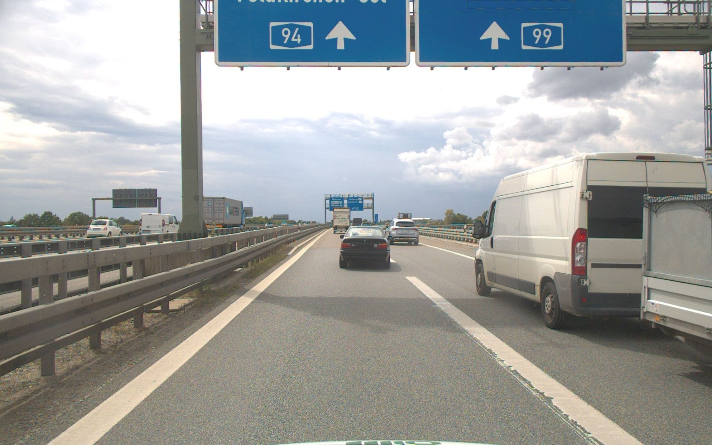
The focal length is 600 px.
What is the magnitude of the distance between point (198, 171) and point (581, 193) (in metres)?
9.88

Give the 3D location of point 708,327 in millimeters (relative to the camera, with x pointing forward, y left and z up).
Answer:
(5497, -3179, -948)

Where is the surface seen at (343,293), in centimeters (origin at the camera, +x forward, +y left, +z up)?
(1290, 39, -154)

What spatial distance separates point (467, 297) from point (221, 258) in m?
5.68

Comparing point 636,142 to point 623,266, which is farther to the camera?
point 623,266

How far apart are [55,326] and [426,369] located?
3577mm

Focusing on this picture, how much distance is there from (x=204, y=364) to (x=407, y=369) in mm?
2180

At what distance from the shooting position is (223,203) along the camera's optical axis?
65606mm

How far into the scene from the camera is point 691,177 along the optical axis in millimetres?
7503

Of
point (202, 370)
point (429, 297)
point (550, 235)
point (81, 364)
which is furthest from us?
point (429, 297)

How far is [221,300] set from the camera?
37.9 feet

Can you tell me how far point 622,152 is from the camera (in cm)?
749

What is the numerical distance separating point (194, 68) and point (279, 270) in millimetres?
6412

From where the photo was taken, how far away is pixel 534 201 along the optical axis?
32.0 ft

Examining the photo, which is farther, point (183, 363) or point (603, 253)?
point (603, 253)

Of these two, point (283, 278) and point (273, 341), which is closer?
point (273, 341)

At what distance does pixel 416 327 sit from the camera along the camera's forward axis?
8.72 metres

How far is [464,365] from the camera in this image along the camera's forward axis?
255 inches

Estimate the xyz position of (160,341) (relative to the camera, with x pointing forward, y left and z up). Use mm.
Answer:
(7805, 2630, -1524)

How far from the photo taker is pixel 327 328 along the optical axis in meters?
8.61

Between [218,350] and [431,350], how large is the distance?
2.53m

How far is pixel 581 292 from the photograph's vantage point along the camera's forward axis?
7.85m

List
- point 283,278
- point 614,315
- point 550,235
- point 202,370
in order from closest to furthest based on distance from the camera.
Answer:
point 202,370 < point 614,315 < point 550,235 < point 283,278
